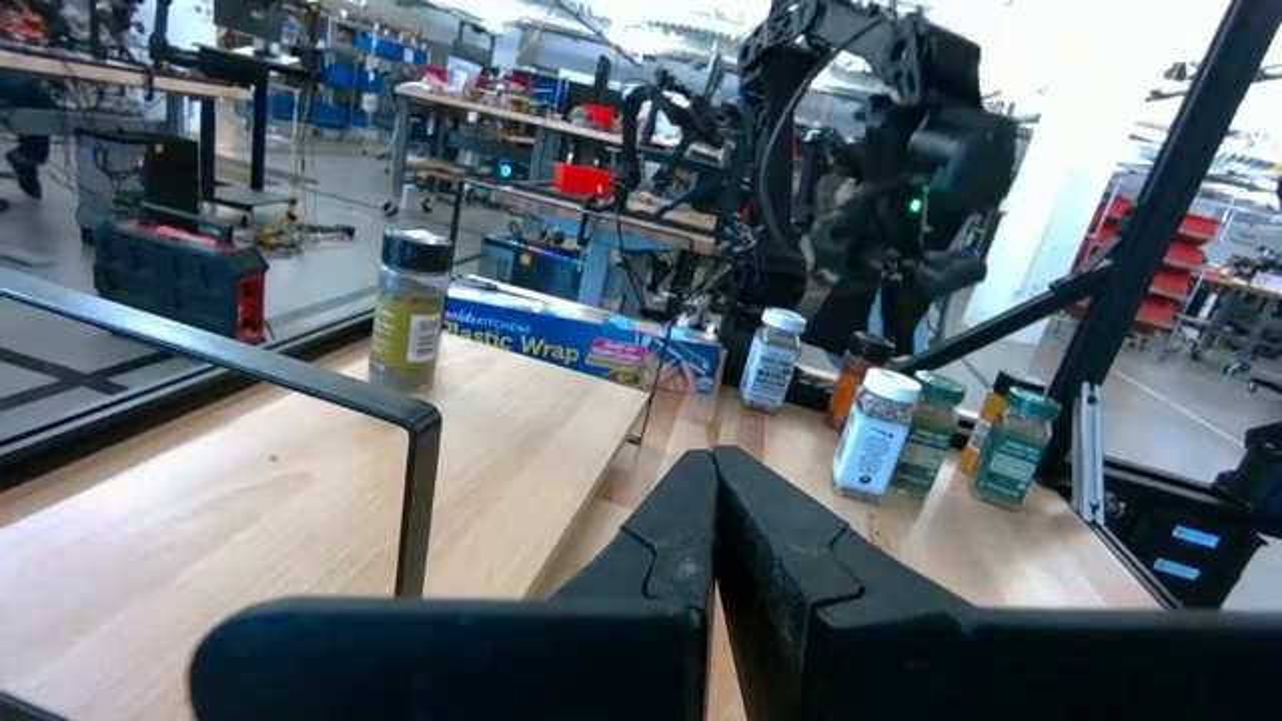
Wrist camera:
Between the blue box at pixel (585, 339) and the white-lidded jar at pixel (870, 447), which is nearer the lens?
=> The white-lidded jar.
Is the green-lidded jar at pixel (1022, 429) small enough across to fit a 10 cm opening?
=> Yes.
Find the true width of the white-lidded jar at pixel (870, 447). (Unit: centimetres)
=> 5 cm.
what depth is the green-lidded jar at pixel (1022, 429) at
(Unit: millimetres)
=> 600 mm.
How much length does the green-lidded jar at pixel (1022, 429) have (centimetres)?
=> 11 cm.
